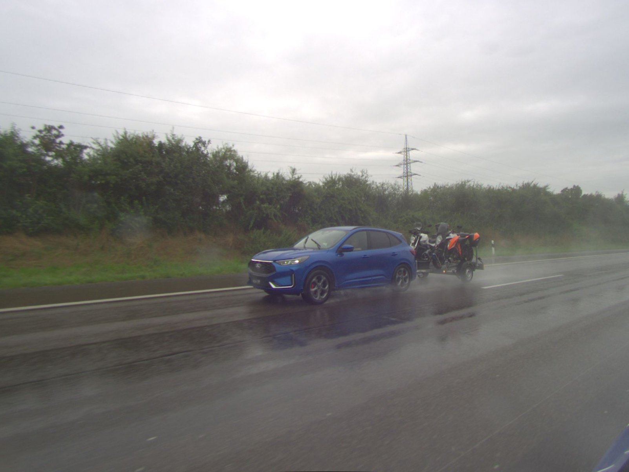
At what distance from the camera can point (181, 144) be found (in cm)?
1990

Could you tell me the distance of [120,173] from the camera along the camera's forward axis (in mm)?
16832

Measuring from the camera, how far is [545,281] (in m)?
11.9

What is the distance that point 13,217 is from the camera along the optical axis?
14.4 meters

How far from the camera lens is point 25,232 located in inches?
570

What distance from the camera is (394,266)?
9498 millimetres

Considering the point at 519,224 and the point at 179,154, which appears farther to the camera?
the point at 519,224

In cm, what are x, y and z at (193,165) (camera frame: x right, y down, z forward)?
(-584, -326, 1899)

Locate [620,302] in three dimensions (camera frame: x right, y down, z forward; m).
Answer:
(6.56, 1.37, 8.15)

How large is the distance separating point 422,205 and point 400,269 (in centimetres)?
2434

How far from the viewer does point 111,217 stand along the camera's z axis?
16.7 metres

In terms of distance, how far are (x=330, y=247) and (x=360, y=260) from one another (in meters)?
0.77

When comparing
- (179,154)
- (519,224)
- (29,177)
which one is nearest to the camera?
(29,177)

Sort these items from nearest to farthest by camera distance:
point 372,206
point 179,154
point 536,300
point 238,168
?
point 536,300
point 179,154
point 238,168
point 372,206

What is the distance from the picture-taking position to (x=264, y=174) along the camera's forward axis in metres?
23.2

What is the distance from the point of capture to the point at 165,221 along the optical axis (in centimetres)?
1774

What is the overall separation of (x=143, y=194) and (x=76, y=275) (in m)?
7.25

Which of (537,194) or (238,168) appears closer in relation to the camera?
(238,168)

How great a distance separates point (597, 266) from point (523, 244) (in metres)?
19.4

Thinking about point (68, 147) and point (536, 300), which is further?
point (68, 147)

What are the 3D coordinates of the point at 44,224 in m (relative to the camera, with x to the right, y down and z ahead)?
(-9.95, -0.41, 14.74)

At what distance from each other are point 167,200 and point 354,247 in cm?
1216

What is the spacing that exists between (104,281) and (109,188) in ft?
23.5
